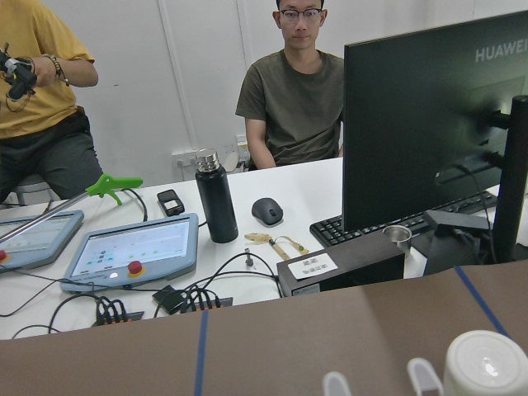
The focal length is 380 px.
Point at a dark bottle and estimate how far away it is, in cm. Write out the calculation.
Pixel: (211, 176)
Edges: (205, 149), (224, 241)
Apparent size = √((224 − 205)² + (241 − 149)²) = 94 px
Actual size ≈ 22.7 cm
Distance = focal length × actual size / apparent size = 380 × 22.7 / 94 = 91.8 cm
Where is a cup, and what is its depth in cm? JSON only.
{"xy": [398, 234], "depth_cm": 79.8}
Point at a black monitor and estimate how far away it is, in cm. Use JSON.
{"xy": [426, 91], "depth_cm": 56.9}
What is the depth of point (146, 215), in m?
1.05
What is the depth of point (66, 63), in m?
1.36
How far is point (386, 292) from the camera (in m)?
0.58
